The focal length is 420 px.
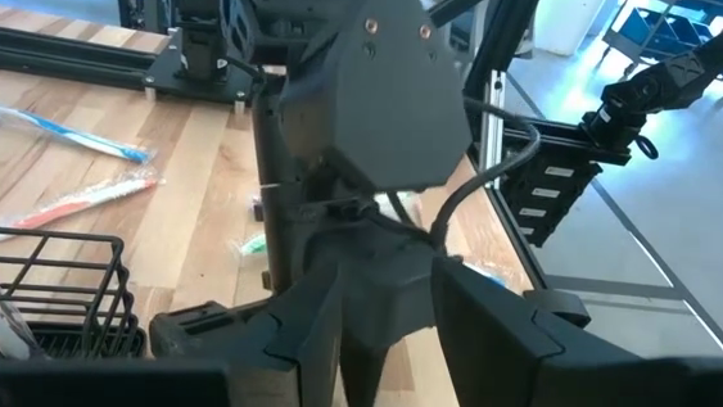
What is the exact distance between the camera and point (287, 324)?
0.068 metres

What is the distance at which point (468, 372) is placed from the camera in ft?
0.272

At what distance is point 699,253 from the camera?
2073mm

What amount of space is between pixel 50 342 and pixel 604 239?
2201 mm

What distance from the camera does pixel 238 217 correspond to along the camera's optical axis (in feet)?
1.260

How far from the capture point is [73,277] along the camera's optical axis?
11.83 inches

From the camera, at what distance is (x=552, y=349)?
61 millimetres

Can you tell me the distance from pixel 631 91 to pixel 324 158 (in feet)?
1.964

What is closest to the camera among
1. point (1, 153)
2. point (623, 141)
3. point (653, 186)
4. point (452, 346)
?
point (452, 346)

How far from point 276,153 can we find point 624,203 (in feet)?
8.392

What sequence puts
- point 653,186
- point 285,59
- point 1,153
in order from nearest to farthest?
point 285,59
point 1,153
point 653,186

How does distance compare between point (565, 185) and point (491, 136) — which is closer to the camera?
point (491, 136)

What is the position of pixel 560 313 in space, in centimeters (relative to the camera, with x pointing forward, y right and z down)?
(37.5, 17.8, 9.9)

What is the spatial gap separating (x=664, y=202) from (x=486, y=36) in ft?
8.133

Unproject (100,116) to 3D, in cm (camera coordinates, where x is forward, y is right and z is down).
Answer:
(45.3, -29.0, -9.7)

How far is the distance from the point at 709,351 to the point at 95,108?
2071mm

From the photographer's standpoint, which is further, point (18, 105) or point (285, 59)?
point (18, 105)

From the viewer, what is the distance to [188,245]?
34.7 cm

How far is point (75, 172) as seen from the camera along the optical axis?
380 mm

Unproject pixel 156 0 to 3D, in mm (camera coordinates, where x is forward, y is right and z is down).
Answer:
(1631, -824, -814)

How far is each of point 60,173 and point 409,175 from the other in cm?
36.8

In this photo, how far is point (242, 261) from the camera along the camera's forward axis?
34.8cm

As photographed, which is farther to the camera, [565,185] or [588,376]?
[565,185]
